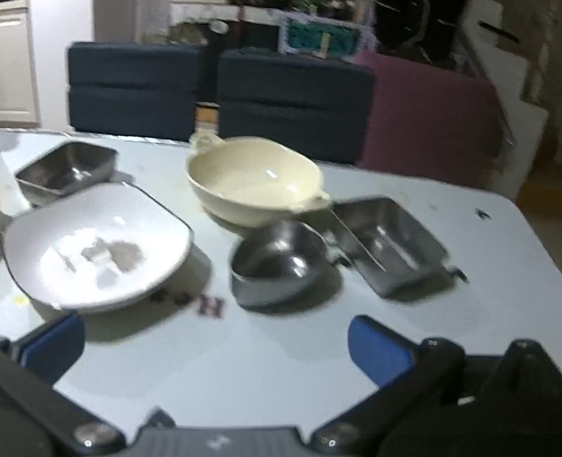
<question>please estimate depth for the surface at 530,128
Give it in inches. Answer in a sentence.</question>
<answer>In this image, the depth of the surface at 530,128 is roughly 80.1 inches.</answer>
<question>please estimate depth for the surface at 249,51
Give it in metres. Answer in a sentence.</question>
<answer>The camera sees the surface at 249,51 at a depth of 0.958 metres.</answer>
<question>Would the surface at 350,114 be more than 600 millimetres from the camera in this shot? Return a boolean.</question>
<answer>True</answer>
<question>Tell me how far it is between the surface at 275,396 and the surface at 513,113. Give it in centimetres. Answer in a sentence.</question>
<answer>The Euclidean distance from the surface at 275,396 to the surface at 513,113 measures 227.3 centimetres.</answer>
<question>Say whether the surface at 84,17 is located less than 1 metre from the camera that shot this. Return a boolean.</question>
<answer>False</answer>
